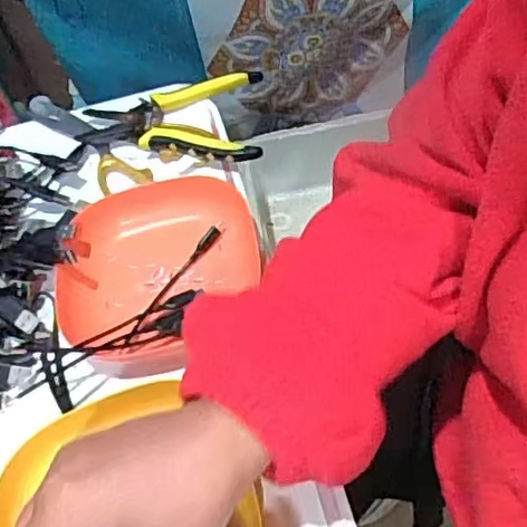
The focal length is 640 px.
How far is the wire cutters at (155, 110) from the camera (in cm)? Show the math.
Edge pixels: (81, 143), (244, 143)
Actual size ≈ 14.6 cm
Size in pixels = 244 - 81 = 163 px
Distance = focal length · actual size / size in pixels = 640 · 14.6 / 163 = 57.3 cm
